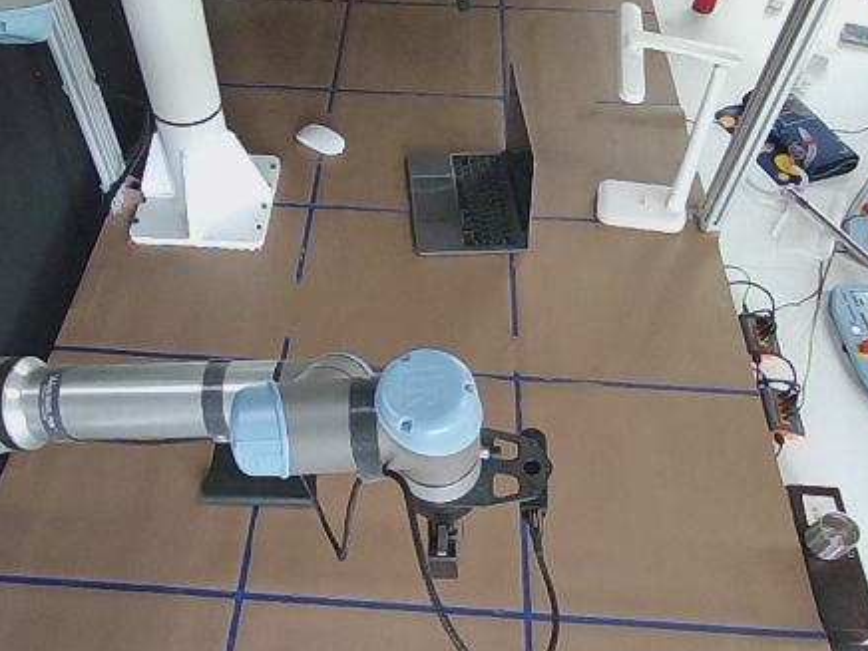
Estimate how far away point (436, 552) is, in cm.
70.1
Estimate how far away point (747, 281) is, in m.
1.481
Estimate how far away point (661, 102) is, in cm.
169.3
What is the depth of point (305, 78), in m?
1.738
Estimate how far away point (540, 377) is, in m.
1.244
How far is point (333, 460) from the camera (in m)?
0.564
